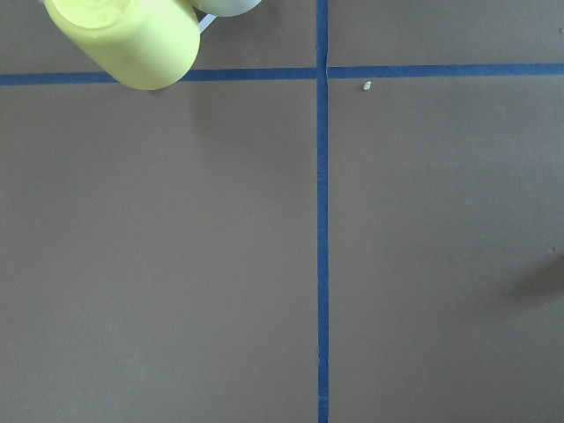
Q1. How far does the camera sit from the spot at (95, 359) (inches)? Round it. Number only.
A1. 16

Q2. How far is the spot at (89, 215) from me, looking through this camera (inches)? Round it. Number only.
A2. 15

Q3. I need the actual distance from the spot at (260, 383) to the spot at (89, 215), not the on-screen one. Report lengths in inches. Round it. Number only.
A3. 9

Q4. Need depth of the spot at (280, 94) from the camera. Report lengths in inches. Round it. Number only.
A4. 14

Q5. the depth at the spot at (285, 202) (inches)? Round it. Number only.
A5. 15

Q6. Kindly provide the distance between the spot at (122, 164) and the spot at (95, 359). Report lengths in inches. Round it. Number only.
A6. 8

